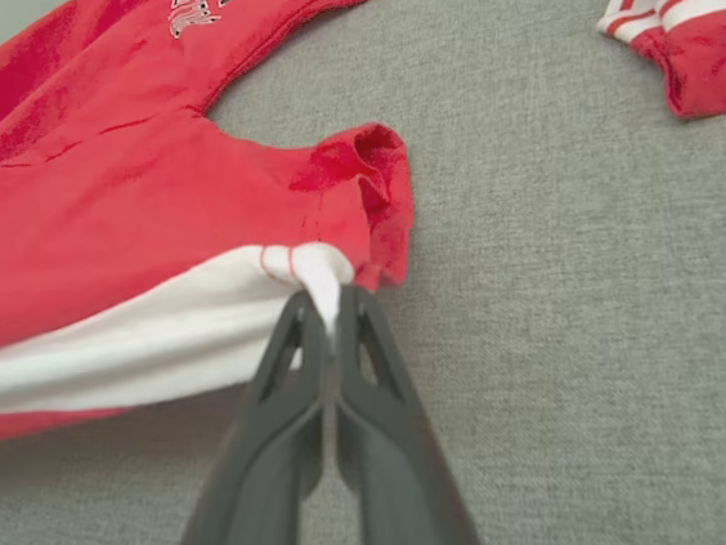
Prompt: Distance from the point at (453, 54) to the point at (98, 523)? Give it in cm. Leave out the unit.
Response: 19.8

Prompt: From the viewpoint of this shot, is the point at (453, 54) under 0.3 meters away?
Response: Yes

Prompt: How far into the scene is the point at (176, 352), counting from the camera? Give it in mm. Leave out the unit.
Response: 152

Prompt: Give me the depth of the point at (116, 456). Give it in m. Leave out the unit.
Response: 0.200

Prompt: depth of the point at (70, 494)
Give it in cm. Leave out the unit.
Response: 20.0

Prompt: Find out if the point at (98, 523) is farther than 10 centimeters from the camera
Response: Yes

